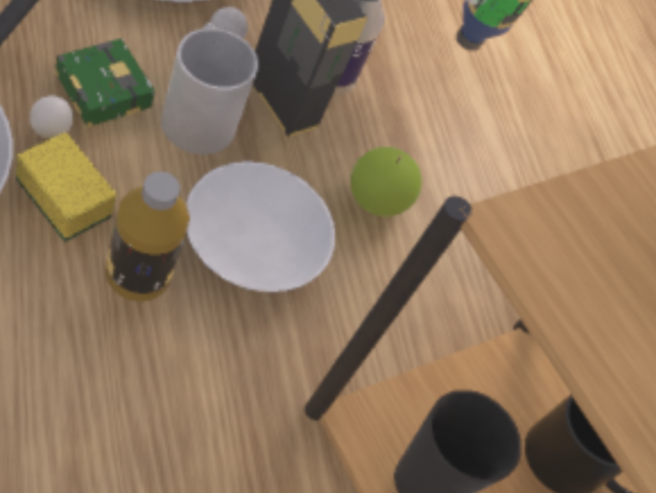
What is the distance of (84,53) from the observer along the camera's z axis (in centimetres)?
102.1

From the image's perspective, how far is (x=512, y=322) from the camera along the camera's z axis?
1.032m

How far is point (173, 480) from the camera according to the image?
840mm

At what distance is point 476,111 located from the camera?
3.864 feet

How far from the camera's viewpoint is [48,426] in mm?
831

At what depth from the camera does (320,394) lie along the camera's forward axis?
875mm

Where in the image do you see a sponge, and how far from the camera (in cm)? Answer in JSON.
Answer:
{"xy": [64, 186], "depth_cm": 91.4}

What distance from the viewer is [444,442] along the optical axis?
2.917 feet

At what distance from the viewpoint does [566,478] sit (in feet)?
2.981
